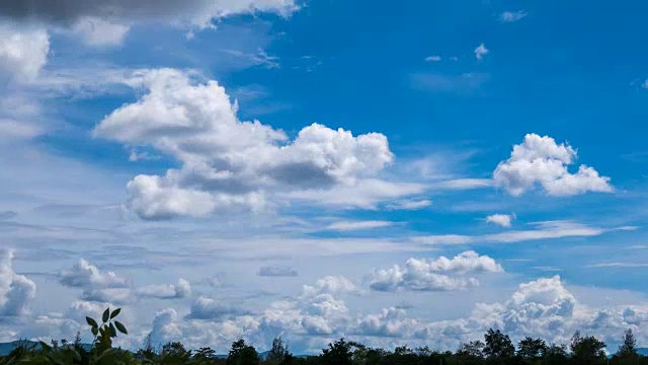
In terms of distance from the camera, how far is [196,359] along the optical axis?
768cm

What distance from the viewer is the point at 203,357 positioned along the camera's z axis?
7.94 m

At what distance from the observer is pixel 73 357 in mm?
6812

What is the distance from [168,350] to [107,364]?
1.14 m

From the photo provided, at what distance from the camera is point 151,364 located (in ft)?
24.3

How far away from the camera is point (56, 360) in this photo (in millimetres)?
6734

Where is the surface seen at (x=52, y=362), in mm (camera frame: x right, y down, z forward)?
(-2190, 1448, 6758)

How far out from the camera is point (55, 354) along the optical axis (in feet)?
22.5

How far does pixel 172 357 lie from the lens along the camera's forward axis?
24.4 feet

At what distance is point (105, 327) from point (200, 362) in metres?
1.08

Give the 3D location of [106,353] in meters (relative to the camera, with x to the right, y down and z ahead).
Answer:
(-1.77, 1.39, 6.86)

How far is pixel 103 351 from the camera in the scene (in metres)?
6.94

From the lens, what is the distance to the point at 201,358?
7820mm

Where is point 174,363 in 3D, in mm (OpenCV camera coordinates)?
(-1315, 1592, 7387)
